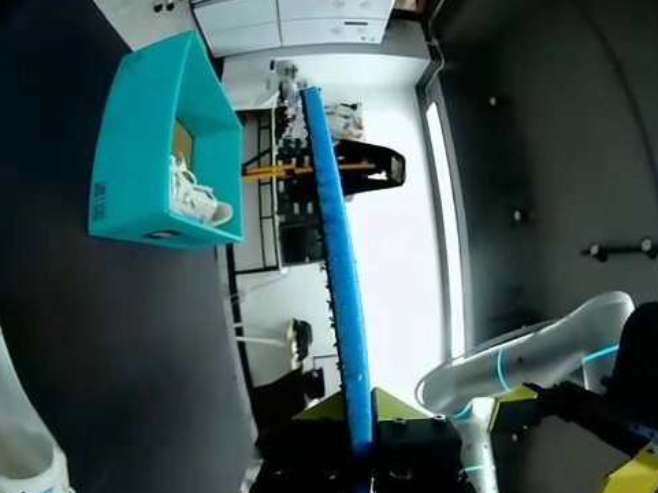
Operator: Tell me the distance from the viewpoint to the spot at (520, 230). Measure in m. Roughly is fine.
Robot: 2.70
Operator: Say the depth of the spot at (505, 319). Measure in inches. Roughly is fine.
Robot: 114
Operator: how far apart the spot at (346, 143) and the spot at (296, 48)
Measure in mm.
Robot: 1536
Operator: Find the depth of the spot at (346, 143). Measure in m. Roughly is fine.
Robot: 2.25
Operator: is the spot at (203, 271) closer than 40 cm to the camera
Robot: no
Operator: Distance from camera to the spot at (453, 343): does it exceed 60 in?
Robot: yes
